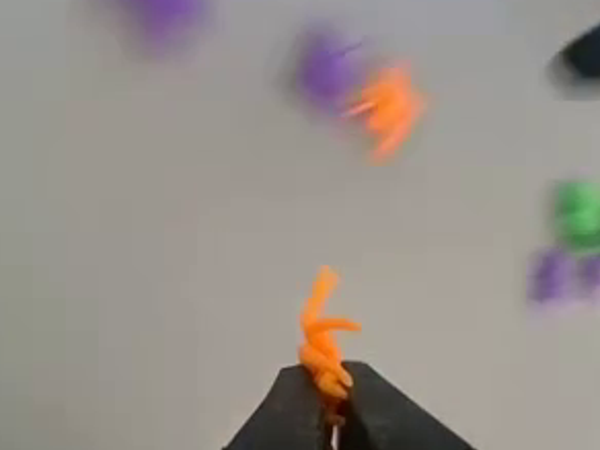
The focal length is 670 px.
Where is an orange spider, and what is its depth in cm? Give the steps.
Position in the image: (391, 105)
Endpoints: (372, 80), (403, 140)
Apparent span = √((403 − 372)² + (140 − 80)²) = 68 px
Physical span ≈ 2.5 cm
Depth = focal length × physical span ÷ apparent span = 670 × 2.5 ÷ 68 = 24.6 cm
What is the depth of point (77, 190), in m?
0.172
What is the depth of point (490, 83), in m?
0.271
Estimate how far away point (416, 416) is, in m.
0.084
